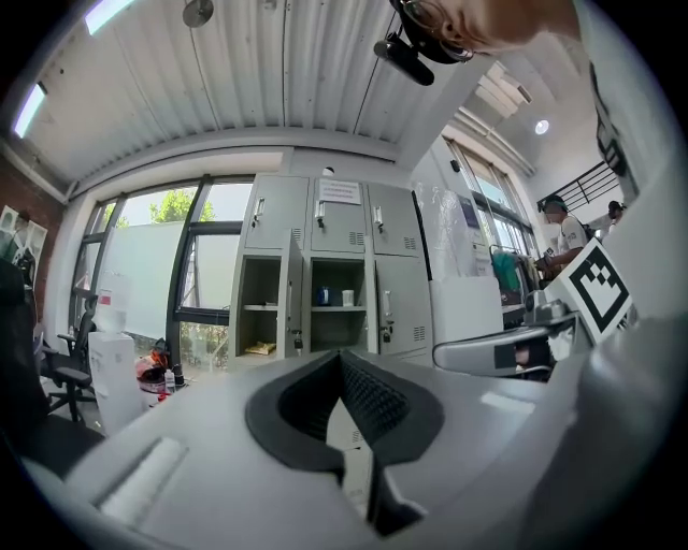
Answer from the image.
The photo places the spot at pixel column 245, row 229 at a depth of 25.7 inches.
Along the camera's viewing axis, the spot at pixel column 255, row 320 is 28.7 inches out.
The distance between the lens and the white cup at pixel column 348, row 299 is 28.9 inches.
By my estimate, the spot at pixel column 212, row 272 is 53.6 inches from the camera.
By my estimate, the spot at pixel column 302, row 303 is 24.6 inches from the camera.
Measured in 3D, the distance from the white cup at pixel column 348, row 299 to the spot at pixel column 255, row 320 is 18.6 inches.
Seen from the camera, the spot at pixel column 305, row 126 lies at a depth of 52.1 inches.
